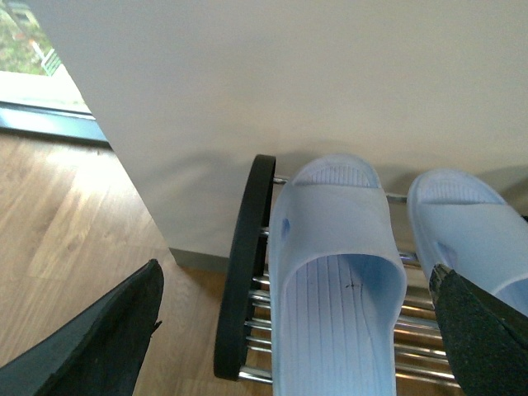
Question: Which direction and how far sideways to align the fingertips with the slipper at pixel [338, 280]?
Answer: 5.1 centimetres right

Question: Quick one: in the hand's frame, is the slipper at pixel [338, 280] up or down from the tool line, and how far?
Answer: 11.5 centimetres down

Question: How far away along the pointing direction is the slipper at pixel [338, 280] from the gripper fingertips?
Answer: 11.7 centimetres

